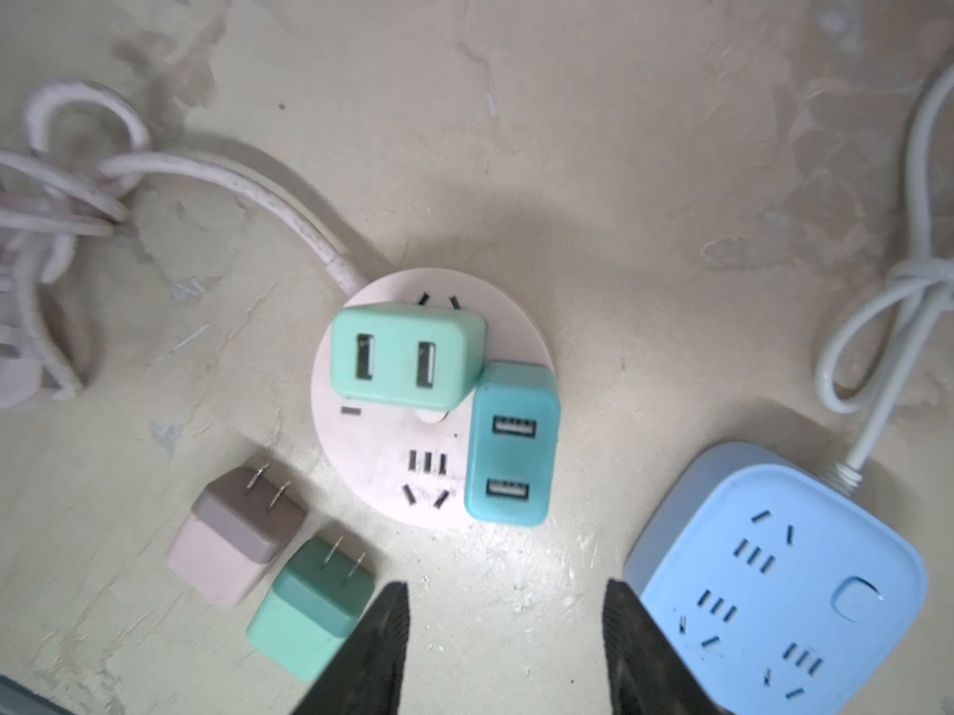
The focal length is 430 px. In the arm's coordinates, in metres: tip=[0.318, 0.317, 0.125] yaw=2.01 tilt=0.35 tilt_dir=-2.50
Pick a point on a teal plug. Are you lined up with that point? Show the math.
Teal plug: at (510, 443)
Where the gripper would land: (510, 536)
Error right in the image: about -0.001 m
Error up in the image: about 0.027 m
Image right, in the arm's axes = (cos(yaw), sin(yaw)) = (cos(2.01), sin(2.01)) = (-0.425, 0.905)
Image up, in the arm's axes = (-sin(yaw), cos(yaw)) = (-0.905, -0.425)
Move = error right * image right + error up * image up = -0.001 * (-0.425, 0.905) + 0.027 * (-0.905, -0.425) = (-0.024, -0.012) m
Goal = tip + move = (0.318, 0.317) + (-0.024, -0.012) = (0.294, 0.305) m
Length of the move = sqrt((-0.024)^2 + (-0.012)^2) = 0.027 m
Lined up (within 0.02 m)? 0.027 >= 0.02, so no
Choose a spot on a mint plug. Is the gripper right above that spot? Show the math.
Mint plug: at (400, 356)
Where the gripper would land: (510, 536)
Error right in the image: about -0.032 m
Error up in the image: about 0.050 m
Image right, in the arm's axes = (cos(yaw), sin(yaw)) = (cos(2.01), sin(2.01)) = (-0.425, 0.905)
Image up, in the arm's axes = (-sin(yaw), cos(yaw)) = (-0.905, -0.425)
Move = error right * image right + error up * image up = -0.032 * (-0.425, 0.905) + 0.050 * (-0.905, -0.425) = (-0.032, -0.050) m
Goal = tip + move = (0.318, 0.317) + (-0.032, -0.050) = (0.286, 0.267) m
Length of the move = sqrt((-0.032)^2 + (-0.050)^2) = 0.059 m
Lined up (within 0.02 m)? 0.059 >= 0.02, so no
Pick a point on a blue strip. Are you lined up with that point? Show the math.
Blue strip: at (785, 587)
Where the gripper would land: (510, 536)
Error right in the image: about 0.108 m
Error up in the image: about -0.041 m
Image right, in the arm's axes = (cos(yaw), sin(yaw)) = (cos(2.01), sin(2.01)) = (-0.425, 0.905)
Image up, in the arm's axes = (-sin(yaw), cos(yaw)) = (-0.905, -0.425)
Move = error right * image right + error up * image up = 0.108 * (-0.425, 0.905) + (-0.041) * (-0.905, -0.425) = (-0.009, 0.115) m
Goal = tip + move = (0.318, 0.317) + (-0.009, 0.115) = (0.309, 0.432) m
Length of the move = sqrt((-0.009)^2 + 0.115^2) = 0.115 m
Lined up (within 0.02 m)? 0.115 >= 0.02, so no
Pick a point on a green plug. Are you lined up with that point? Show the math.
Green plug: at (311, 604)
Where the gripper would land: (510, 536)
Error right in the image: about -0.092 m
Error up in the image: about -0.060 m
Image right, in the arm's axes = (cos(yaw), sin(yaw)) = (cos(2.01), sin(2.01)) = (-0.425, 0.905)
Image up, in the arm's axes = (-sin(yaw), cos(yaw)) = (-0.905, -0.425)
Move = error right * image right + error up * image up = -0.092 * (-0.425, 0.905) + (-0.060) * (-0.905, -0.425) = (0.093, -0.058) m
Goal = tip + move = (0.318, 0.317) + (0.093, -0.058) = (0.411, 0.259) m
Length of the move = sqrt(0.093^2 + (-0.058)^2) = 0.110 m
Lined up (within 0.02 m)? 0.110 >= 0.02, so no
